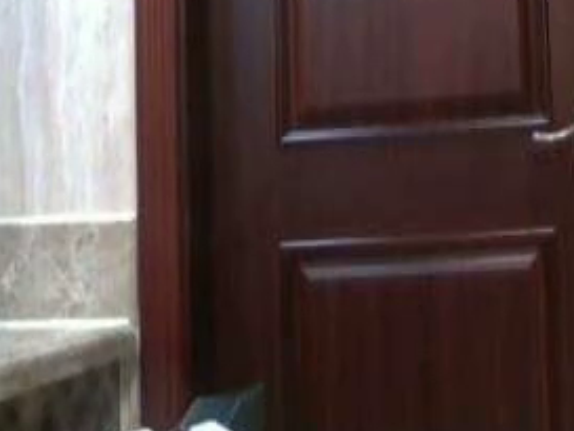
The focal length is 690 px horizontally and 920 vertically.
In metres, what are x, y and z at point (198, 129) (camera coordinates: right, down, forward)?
(-0.131, -0.103, 1.099)

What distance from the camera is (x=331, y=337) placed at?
1.101 meters

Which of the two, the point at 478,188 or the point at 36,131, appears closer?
the point at 478,188

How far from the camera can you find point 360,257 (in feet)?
3.586

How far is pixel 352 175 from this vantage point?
3.613 ft

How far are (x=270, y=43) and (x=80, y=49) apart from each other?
29.5 centimetres

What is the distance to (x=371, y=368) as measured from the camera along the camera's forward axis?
1.084 metres

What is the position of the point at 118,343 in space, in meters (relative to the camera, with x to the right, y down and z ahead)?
(-0.227, 0.133, 1.001)

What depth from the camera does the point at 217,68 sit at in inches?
45.63

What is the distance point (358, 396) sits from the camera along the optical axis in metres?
1.087

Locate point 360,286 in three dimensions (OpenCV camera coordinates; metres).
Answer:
(0.125, 0.086, 1.092)

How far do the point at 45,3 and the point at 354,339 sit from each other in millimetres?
638

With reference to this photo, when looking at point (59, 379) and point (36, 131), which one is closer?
point (59, 379)

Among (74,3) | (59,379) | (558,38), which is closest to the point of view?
(59,379)

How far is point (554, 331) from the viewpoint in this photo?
1.014 meters

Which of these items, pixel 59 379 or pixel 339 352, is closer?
pixel 59 379

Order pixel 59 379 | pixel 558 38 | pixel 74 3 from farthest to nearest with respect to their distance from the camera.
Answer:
pixel 74 3 → pixel 558 38 → pixel 59 379

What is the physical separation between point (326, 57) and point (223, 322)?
36.7 centimetres

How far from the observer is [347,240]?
1099mm

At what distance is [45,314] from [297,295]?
14.88 inches

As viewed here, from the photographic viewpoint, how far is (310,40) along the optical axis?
112.6 centimetres

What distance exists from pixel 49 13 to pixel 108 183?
234mm

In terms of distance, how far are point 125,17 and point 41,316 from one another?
36.5 cm
